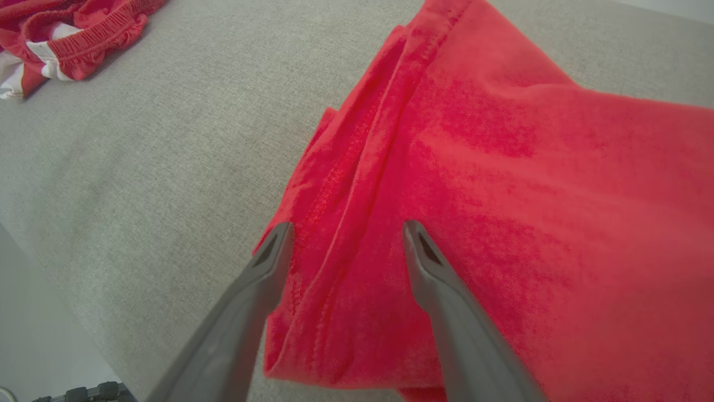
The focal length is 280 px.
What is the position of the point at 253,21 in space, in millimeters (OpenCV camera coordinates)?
(-93, -177, 237)

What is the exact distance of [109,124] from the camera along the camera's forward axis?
0.210 m

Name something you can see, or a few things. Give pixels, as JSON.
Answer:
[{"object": "red cloth", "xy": [502, 168]}, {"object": "folded hem", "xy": [347, 226]}]

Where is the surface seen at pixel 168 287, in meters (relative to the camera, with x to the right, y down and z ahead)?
(-0.105, 0.036, 0.149)

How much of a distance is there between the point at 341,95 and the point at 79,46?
249mm

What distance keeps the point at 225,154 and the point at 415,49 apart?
12.8cm

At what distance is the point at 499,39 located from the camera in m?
0.126

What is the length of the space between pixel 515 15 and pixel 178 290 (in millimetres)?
298

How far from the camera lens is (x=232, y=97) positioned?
19.5 cm

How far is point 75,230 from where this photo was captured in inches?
7.11

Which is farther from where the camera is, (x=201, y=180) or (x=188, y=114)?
(x=188, y=114)

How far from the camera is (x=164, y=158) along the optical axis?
0.602 ft

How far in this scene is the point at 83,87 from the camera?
0.240 m

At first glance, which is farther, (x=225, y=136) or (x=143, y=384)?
(x=225, y=136)

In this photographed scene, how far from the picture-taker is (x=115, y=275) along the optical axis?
0.159 meters

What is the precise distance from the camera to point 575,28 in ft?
0.623

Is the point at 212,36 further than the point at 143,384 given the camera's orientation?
Yes

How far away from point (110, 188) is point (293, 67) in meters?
0.156
